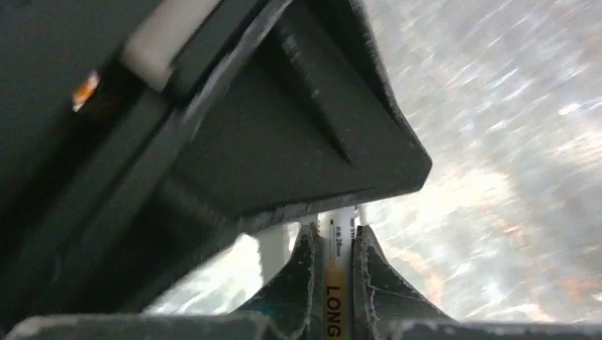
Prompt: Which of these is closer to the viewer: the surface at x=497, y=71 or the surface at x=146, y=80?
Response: the surface at x=146, y=80

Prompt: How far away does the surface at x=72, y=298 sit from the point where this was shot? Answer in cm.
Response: 7 cm

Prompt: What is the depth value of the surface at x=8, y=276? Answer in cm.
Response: 7 cm

